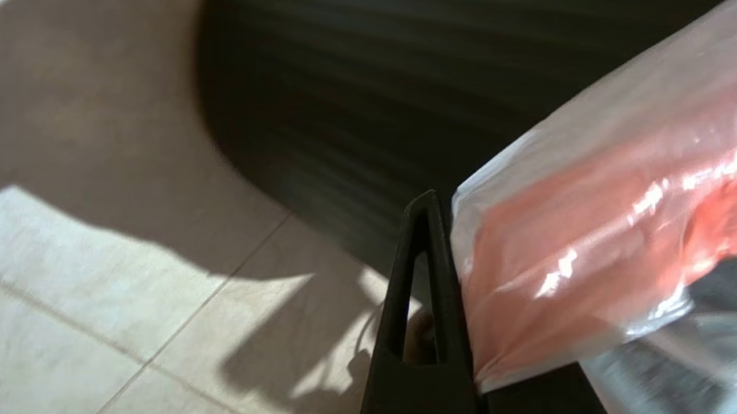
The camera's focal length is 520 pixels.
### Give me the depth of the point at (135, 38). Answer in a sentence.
From where the picture was taken, the point at (135, 38) is about 26.8 centimeters away.

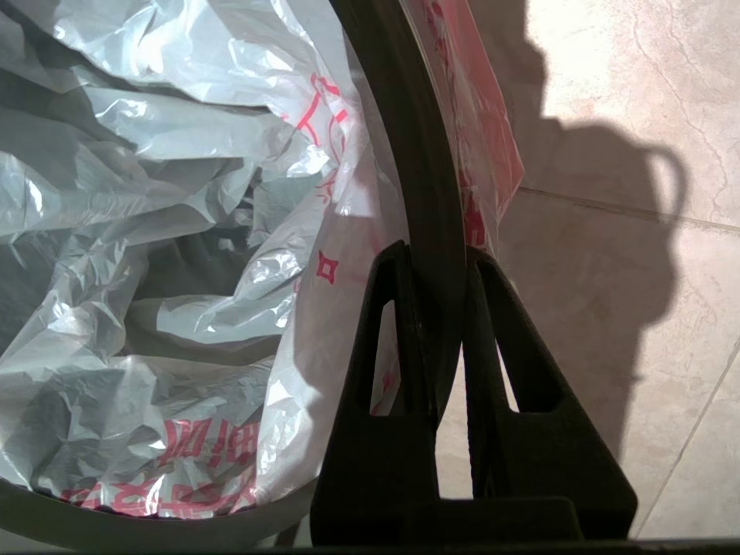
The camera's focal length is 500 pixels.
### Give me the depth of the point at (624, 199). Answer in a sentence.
From where the picture was taken, the point at (624, 199) is about 36.5 centimeters away.

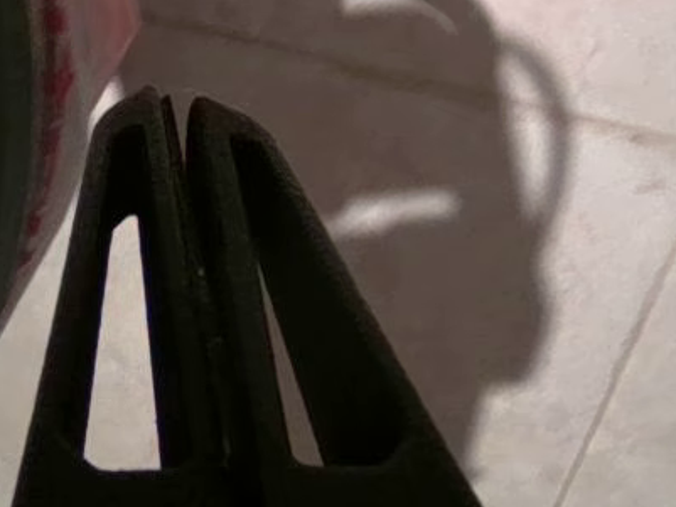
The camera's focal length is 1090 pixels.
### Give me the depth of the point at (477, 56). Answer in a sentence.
From where the picture was taken, the point at (477, 56) is about 45.5 centimeters away.

